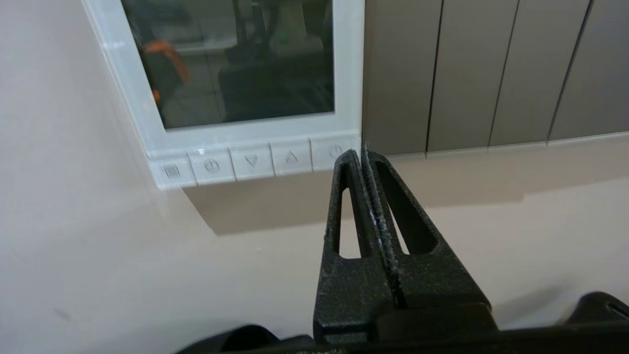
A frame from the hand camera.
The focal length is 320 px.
distance from camera to pixel (489, 203): 17.8 centimetres
pixel (378, 61) camera range: 11.3 centimetres
depth of the power symbol at (333, 151): 12.6 centimetres
